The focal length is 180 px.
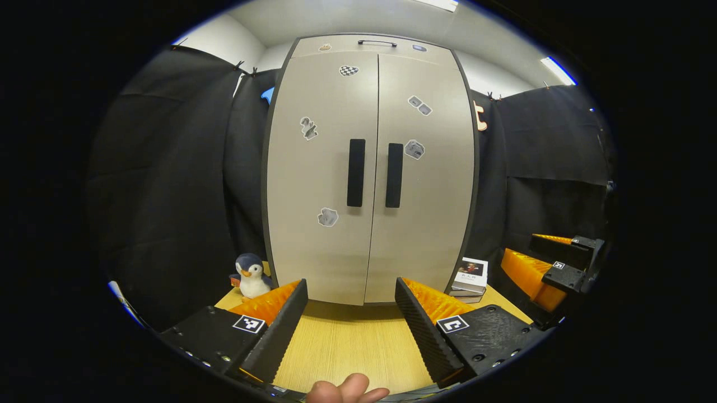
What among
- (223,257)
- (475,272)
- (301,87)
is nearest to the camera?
(301,87)

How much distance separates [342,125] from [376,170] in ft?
0.41

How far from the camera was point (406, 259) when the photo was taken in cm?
38.0

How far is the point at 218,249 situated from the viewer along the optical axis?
68.8cm

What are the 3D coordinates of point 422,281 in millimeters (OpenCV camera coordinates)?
(166, 221, 395)

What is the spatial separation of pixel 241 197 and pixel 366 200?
0.81 meters

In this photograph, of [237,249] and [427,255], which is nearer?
[427,255]

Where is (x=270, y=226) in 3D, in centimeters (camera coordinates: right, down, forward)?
(-19.5, 5.7, 36.8)

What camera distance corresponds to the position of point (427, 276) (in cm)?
39.3

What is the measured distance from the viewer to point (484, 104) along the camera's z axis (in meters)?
0.83

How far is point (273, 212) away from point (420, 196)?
318 millimetres

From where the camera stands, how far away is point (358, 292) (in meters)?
0.40

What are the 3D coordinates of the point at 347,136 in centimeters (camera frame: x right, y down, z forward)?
(-2.0, -15.3, 32.9)

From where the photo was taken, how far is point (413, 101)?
31.1cm

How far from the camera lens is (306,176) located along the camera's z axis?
13.64 inches

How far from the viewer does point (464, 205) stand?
1.187 ft

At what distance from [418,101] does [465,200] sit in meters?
0.27

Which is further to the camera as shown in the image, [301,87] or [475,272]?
[475,272]

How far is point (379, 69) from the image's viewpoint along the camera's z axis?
29.5 cm

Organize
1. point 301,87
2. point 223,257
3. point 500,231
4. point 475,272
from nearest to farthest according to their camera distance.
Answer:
point 301,87 < point 475,272 < point 223,257 < point 500,231

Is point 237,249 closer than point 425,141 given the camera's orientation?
No

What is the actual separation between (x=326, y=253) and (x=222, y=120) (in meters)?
0.95

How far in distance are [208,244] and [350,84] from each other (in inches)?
36.67
